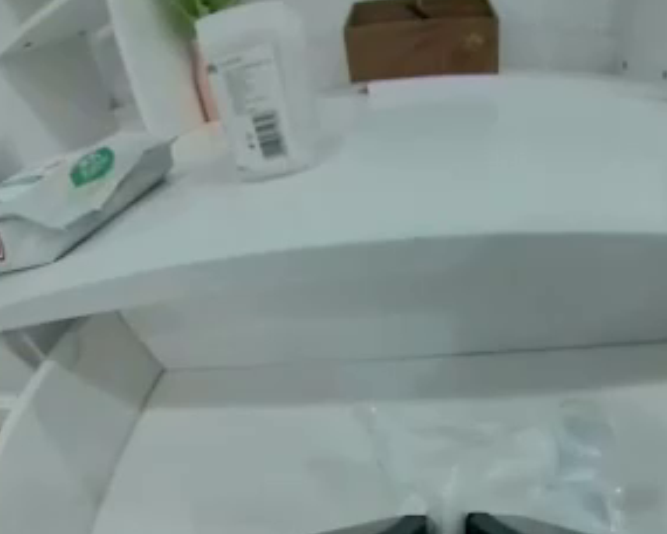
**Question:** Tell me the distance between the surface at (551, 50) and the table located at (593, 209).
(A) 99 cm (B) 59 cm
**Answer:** (B) 59 cm

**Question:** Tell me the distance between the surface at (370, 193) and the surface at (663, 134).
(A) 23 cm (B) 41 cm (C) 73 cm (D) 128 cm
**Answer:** (A) 23 cm

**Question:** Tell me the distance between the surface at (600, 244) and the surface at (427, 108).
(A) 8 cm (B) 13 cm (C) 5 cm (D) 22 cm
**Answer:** (D) 22 cm

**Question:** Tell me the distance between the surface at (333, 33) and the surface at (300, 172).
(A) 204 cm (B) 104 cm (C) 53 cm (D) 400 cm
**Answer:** (C) 53 cm

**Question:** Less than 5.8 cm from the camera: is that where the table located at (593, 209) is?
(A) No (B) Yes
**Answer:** (A) No

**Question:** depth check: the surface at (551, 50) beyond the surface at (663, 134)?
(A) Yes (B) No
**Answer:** (A) Yes

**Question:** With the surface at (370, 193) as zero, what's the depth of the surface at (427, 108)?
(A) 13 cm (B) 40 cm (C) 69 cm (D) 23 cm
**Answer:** (A) 13 cm

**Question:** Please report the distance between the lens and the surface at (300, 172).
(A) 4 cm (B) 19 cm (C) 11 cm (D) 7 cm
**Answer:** (B) 19 cm

